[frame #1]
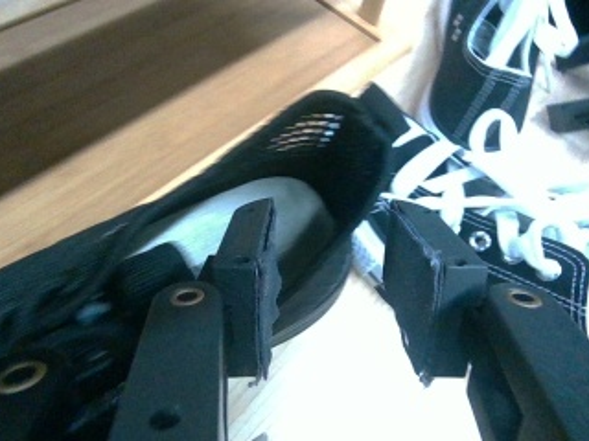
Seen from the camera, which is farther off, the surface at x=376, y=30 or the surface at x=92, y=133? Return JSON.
{"estimate": "surface at x=376, y=30"}

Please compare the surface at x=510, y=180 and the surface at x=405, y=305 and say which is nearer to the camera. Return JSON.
{"estimate": "surface at x=405, y=305"}

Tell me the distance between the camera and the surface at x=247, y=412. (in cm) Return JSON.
{"estimate_cm": 19.6}

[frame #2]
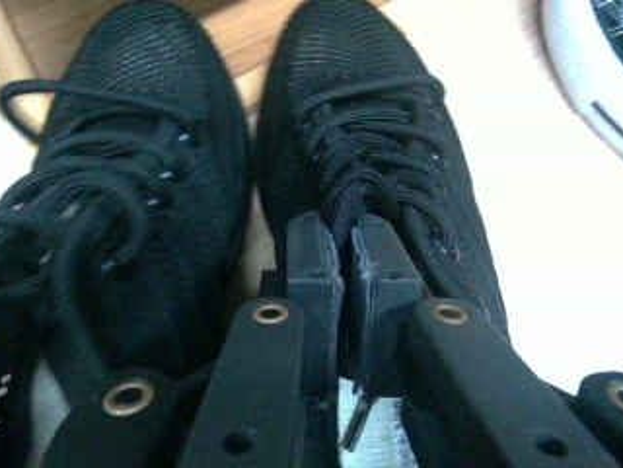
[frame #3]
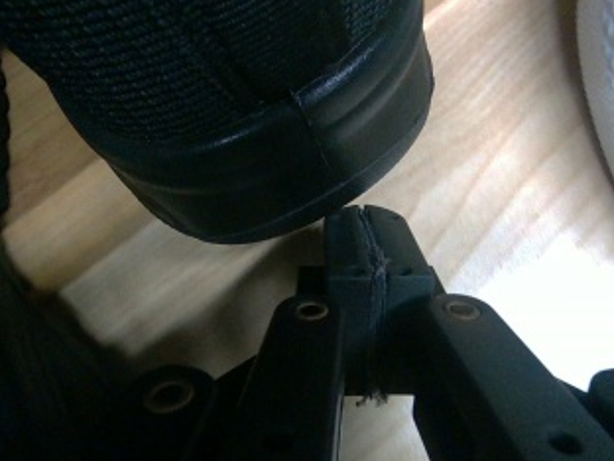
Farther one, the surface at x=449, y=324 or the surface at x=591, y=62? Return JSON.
{"estimate": "surface at x=591, y=62"}

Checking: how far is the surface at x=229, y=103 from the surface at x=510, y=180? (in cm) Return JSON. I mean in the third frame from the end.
{"estimate_cm": 18.7}

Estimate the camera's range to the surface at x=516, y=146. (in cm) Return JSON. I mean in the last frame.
{"estimate_cm": 12.1}

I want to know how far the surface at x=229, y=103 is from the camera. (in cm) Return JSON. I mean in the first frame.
{"estimate_cm": 28.3}

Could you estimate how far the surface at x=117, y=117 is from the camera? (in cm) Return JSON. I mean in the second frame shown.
{"estimate_cm": 16.3}

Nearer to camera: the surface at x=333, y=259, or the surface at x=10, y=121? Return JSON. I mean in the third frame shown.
{"estimate": "surface at x=333, y=259"}

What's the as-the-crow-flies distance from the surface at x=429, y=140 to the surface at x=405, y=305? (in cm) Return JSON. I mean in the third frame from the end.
{"estimate_cm": 16.0}

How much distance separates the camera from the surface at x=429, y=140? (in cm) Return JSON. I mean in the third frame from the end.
{"estimate_cm": 22.9}

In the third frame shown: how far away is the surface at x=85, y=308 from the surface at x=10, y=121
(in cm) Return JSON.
{"estimate_cm": 6.6}

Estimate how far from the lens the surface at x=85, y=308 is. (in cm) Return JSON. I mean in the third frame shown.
{"estimate_cm": 12.7}

